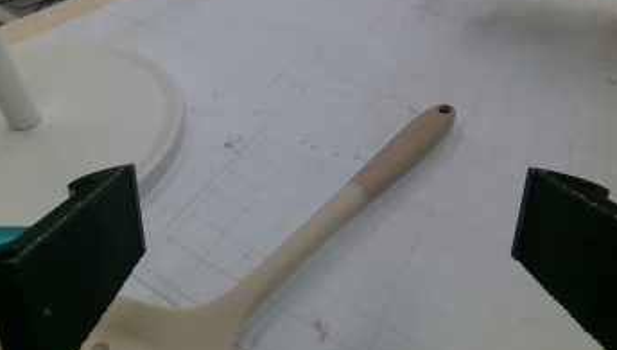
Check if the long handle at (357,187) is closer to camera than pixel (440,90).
Yes
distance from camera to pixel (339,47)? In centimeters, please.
37.6 cm
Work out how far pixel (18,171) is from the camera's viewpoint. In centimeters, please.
22.4 cm
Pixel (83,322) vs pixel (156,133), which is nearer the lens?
Pixel (83,322)
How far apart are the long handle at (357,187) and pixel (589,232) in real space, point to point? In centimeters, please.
16.1 cm
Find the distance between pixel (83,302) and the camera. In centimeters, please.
7.0 cm
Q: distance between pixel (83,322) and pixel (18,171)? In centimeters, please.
20.5 cm
